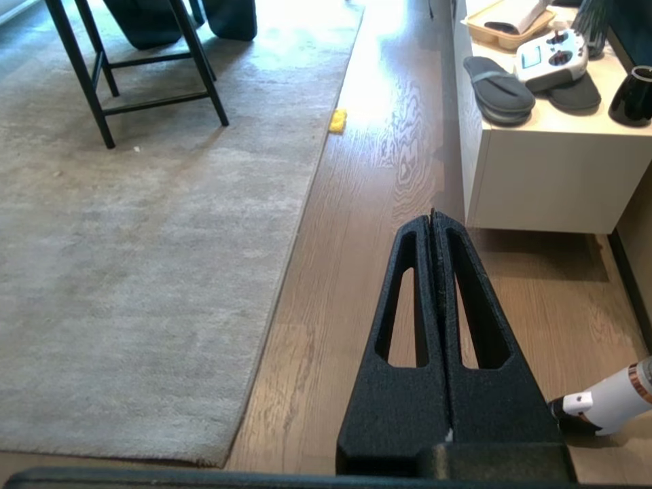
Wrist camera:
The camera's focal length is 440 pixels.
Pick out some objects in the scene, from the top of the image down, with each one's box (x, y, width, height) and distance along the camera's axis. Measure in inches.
1. wooden tray: [463, 0, 93, 51]; 46.4 in
2. white game controller: [514, 29, 74, 64]; 38.8 in
3. gray slipper: [463, 56, 72, 69]; 36.5 in
4. gray slipper: [545, 73, 57, 40]; 38.1 in
5. yellow block: [329, 109, 17, 25]; 64.1 in

